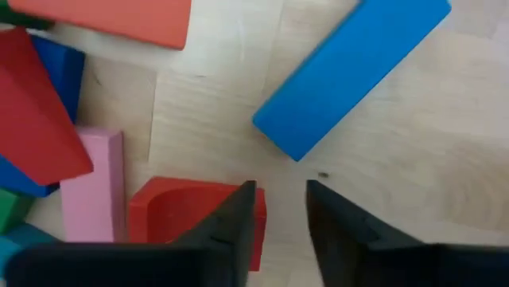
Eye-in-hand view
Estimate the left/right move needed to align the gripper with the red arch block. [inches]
1.8 left
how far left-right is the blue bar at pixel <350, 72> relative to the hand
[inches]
1.2 right
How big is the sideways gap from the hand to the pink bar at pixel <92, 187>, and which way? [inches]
3.6 left
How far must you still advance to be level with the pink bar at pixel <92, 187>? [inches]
0.5
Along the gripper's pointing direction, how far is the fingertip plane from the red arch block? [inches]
0.4
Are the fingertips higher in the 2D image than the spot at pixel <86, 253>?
yes
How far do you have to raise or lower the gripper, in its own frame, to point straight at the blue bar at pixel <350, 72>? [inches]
1.8 up
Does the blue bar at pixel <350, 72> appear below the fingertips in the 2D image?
no
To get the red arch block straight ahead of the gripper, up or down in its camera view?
down
